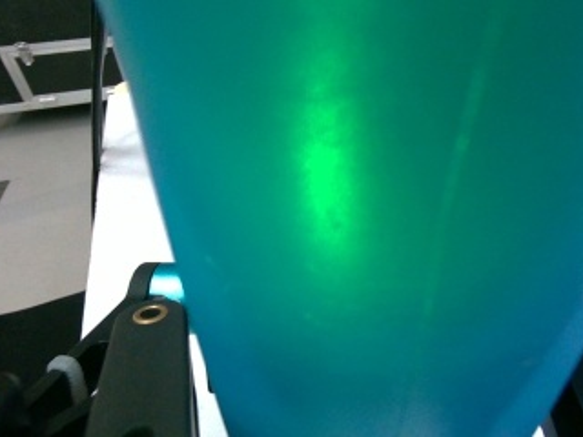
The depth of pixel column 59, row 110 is 209.6 cm.
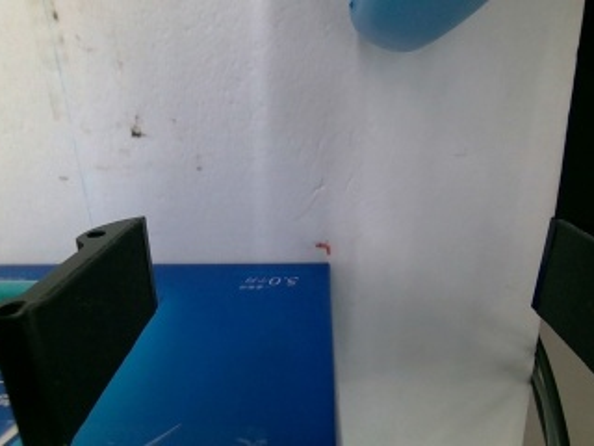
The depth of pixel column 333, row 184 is 25.0 cm.
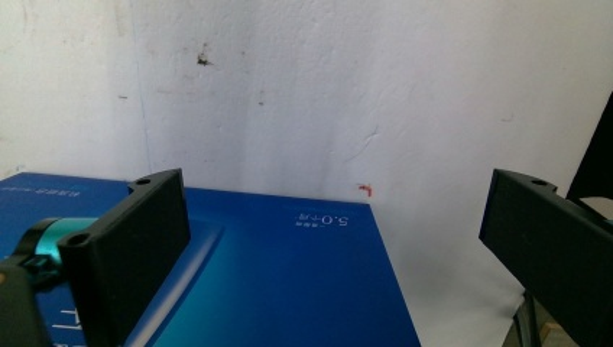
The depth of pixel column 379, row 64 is 19.2 cm.
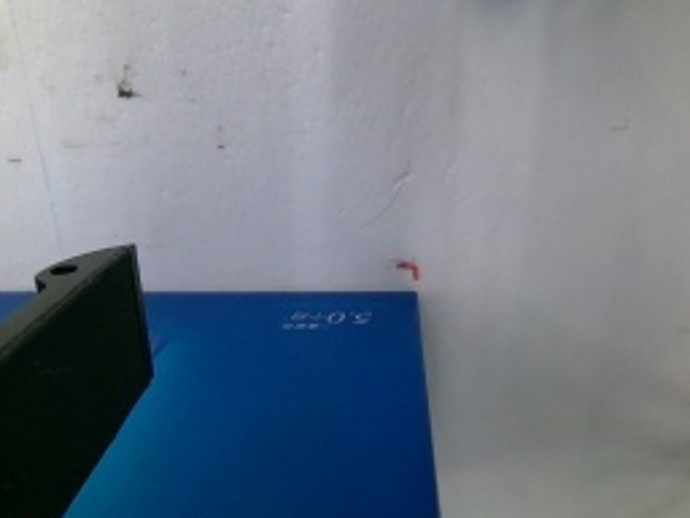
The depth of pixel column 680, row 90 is 22.1 cm.
